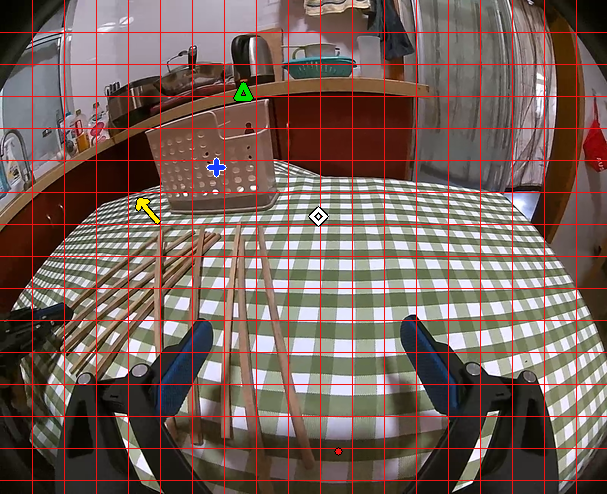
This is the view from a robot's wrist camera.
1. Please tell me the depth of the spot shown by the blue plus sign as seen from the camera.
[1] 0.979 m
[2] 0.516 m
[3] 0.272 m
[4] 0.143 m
3
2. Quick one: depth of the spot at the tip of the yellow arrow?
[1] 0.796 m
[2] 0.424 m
2
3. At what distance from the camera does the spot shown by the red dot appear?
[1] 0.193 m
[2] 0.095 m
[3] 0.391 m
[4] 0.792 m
2
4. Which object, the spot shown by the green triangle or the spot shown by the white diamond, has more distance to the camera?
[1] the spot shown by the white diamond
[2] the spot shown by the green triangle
2
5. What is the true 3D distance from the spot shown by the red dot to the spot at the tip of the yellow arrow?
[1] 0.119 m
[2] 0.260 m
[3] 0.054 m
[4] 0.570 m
4
